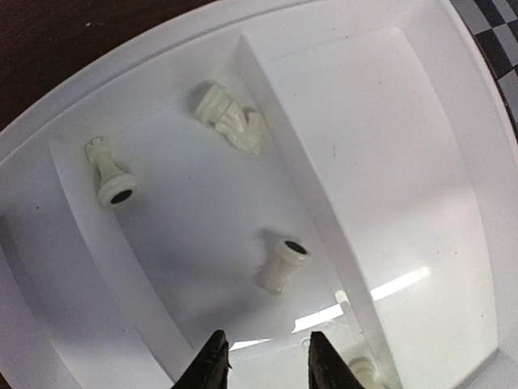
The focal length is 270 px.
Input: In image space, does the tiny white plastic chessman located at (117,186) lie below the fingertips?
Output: no
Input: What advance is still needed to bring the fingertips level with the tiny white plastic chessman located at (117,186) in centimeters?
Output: 2.7
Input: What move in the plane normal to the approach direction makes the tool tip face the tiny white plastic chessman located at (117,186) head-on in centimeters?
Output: 6.0 to the left, 5.3 up
